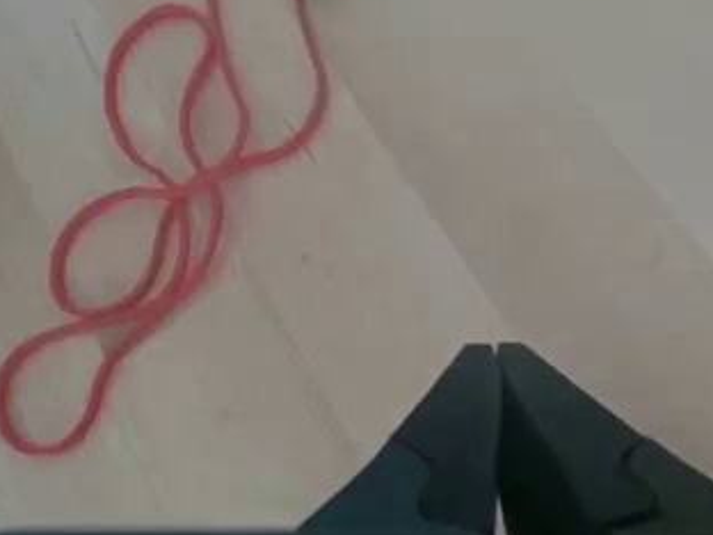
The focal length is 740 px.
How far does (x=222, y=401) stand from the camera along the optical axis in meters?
0.193

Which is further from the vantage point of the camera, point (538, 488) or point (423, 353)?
point (423, 353)

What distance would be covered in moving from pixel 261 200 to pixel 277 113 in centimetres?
2.5

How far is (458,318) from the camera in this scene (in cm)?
17.9

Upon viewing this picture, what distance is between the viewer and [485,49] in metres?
0.194

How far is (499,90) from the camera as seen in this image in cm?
19.0

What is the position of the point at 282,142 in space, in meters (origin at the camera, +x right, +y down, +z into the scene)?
(-0.020, -0.034, 0.206)

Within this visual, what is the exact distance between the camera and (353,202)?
19.5 cm

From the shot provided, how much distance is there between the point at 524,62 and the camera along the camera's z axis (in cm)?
18.9

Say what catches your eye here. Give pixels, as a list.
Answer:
- red band [167,197]

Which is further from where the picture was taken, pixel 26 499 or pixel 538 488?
pixel 26 499

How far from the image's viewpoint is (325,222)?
19.6cm

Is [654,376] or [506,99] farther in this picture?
[506,99]

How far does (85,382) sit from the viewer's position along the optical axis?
0.207 metres

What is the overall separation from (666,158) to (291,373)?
10.6 cm

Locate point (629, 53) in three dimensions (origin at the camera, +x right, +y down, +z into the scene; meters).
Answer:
(0.069, -0.054, 0.181)

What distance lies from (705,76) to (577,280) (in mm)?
60

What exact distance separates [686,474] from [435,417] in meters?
0.026
